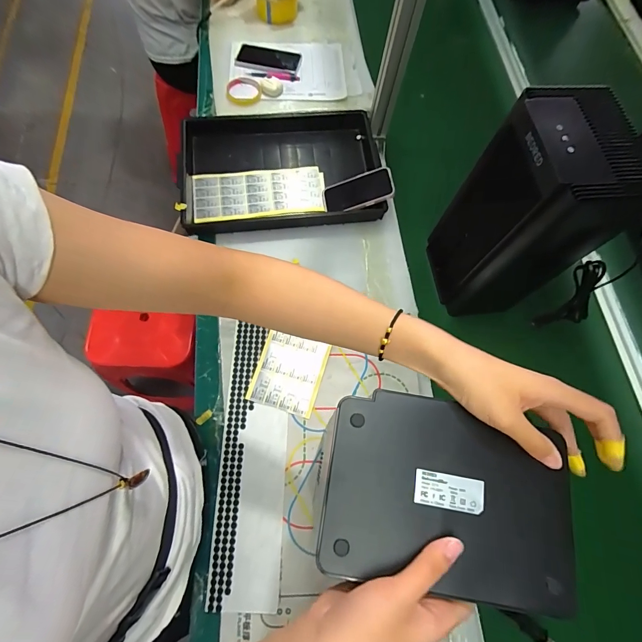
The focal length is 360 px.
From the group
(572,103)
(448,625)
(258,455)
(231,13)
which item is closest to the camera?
(448,625)

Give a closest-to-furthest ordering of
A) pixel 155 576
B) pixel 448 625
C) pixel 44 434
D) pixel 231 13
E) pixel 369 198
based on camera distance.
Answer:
pixel 44 434, pixel 448 625, pixel 155 576, pixel 369 198, pixel 231 13

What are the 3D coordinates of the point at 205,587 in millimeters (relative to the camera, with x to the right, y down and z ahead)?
(-177, 407, 555)

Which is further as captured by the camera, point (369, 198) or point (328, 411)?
point (369, 198)

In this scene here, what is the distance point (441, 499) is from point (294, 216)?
2.050ft

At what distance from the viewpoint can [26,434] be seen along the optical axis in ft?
0.69

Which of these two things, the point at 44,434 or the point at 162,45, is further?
the point at 162,45

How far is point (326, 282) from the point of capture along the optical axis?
34.2 centimetres

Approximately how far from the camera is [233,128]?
0.84 m

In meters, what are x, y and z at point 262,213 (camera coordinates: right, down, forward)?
(-0.125, -0.231, 0.780)

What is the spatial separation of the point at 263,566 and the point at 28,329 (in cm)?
51.0

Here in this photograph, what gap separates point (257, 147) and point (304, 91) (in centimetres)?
20.4

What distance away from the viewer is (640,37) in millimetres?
1132

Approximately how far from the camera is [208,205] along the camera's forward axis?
78.4 cm

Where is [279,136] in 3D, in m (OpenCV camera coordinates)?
(-0.100, -0.442, 0.871)

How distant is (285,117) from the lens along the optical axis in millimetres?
855

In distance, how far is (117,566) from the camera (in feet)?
1.05

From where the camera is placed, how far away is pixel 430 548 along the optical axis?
0.27 metres

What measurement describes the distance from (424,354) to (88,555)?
0.28 metres

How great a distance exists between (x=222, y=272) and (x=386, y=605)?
284 millimetres

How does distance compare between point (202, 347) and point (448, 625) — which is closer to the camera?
point (448, 625)

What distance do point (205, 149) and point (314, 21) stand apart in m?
0.60

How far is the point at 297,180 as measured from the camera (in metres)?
0.81
